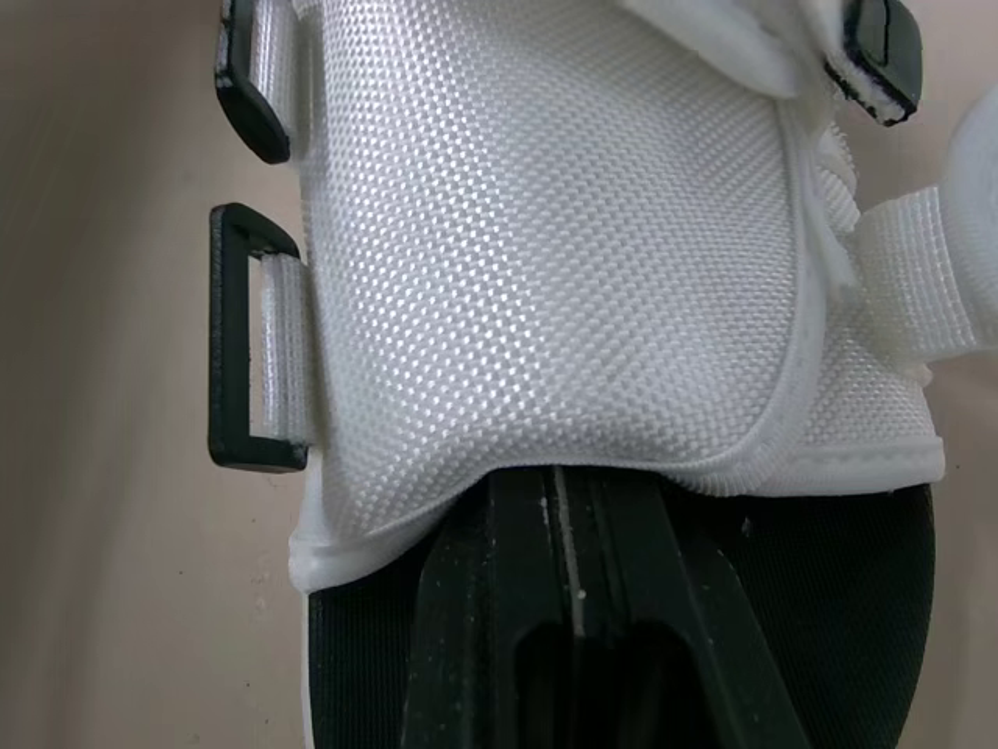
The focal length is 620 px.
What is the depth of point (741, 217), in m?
0.082
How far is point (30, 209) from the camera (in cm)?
16.7
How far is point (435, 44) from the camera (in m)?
0.078
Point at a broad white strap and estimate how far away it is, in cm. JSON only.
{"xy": [289, 359], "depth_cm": 7.8}
